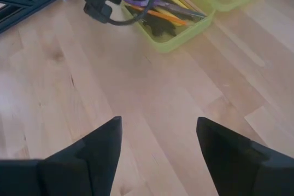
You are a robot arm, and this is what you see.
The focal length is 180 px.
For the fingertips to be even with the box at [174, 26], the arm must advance 31 cm.
